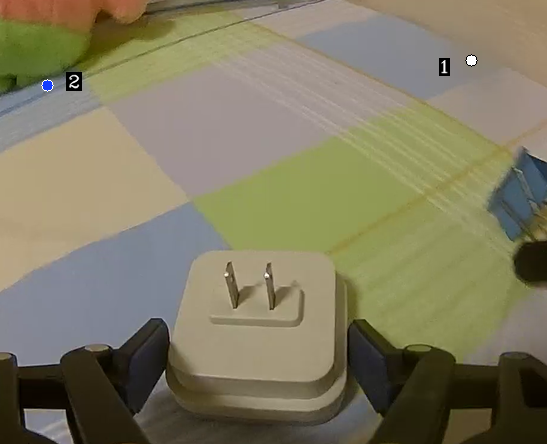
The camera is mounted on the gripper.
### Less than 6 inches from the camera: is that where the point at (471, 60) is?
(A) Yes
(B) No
B

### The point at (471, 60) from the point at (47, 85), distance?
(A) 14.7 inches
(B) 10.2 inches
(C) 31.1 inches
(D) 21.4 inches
A

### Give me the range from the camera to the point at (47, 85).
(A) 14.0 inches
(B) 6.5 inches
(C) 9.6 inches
A

